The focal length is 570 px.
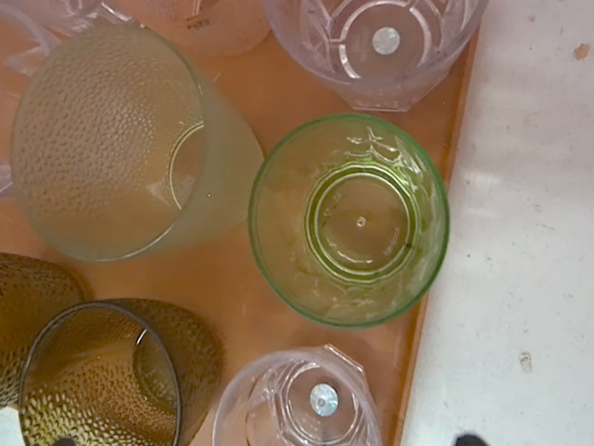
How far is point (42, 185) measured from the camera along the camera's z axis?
0.211 metres

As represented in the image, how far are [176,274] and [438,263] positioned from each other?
0.155 meters

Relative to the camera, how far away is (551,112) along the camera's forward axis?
27.5 centimetres

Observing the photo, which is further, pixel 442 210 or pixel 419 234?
pixel 419 234

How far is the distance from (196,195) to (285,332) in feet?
0.401

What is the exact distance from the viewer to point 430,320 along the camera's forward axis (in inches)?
11.22

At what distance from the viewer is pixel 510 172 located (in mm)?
278

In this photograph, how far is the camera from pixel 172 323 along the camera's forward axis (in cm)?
24.4

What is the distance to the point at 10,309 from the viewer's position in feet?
0.790

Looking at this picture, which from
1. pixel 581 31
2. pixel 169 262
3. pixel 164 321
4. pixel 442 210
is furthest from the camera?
pixel 169 262

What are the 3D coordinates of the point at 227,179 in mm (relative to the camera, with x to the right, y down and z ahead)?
(-27, -16, 215)

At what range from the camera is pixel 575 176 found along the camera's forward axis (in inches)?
10.73

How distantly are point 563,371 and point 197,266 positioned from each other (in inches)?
7.03

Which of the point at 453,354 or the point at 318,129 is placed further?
the point at 453,354

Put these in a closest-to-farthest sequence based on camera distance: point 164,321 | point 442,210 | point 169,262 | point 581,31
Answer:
point 442,210 < point 164,321 < point 581,31 < point 169,262

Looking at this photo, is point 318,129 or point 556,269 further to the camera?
point 556,269

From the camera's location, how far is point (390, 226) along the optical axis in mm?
282

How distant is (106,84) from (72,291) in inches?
4.75

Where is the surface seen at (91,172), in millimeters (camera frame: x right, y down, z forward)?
(-88, -20, 236)

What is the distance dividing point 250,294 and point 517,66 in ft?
0.555

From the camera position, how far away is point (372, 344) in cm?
28.7

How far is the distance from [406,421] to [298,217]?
103 mm

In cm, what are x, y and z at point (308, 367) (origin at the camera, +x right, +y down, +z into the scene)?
(0.4, 6.2, 28.3)
